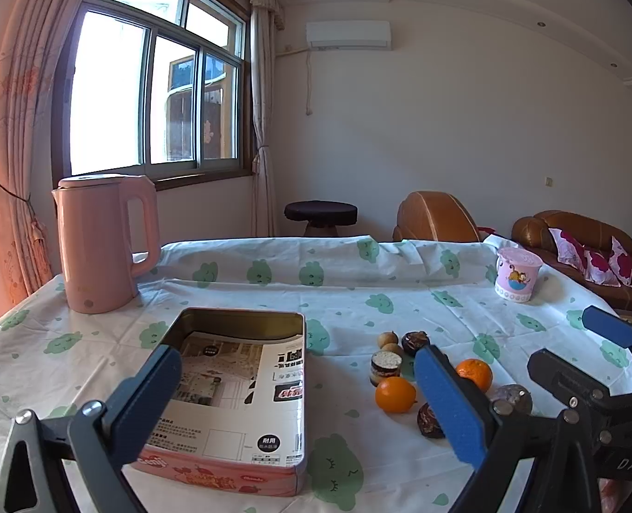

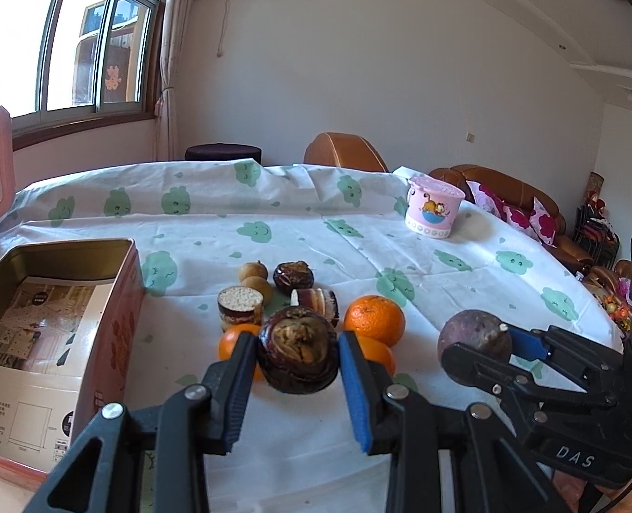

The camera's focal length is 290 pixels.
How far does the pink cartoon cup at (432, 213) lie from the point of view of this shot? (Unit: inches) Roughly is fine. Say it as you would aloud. Seventeen inches.
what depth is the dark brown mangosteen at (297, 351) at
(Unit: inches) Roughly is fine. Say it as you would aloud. Four inches.
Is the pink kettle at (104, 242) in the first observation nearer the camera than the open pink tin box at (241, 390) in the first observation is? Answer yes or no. No.
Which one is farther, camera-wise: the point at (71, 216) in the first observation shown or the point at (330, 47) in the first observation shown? The point at (330, 47) in the first observation shown.
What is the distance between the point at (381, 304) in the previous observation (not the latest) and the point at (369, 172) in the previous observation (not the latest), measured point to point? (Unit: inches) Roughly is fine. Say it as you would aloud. Eighty-nine inches.
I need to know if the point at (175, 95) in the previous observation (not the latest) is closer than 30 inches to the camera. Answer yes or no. No.
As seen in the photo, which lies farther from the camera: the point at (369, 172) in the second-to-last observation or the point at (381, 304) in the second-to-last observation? The point at (369, 172) in the second-to-last observation.
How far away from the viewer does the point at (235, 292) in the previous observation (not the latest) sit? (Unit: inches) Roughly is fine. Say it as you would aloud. Seventeen inches.
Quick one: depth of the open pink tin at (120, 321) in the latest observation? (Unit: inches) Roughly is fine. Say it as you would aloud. Six inches.
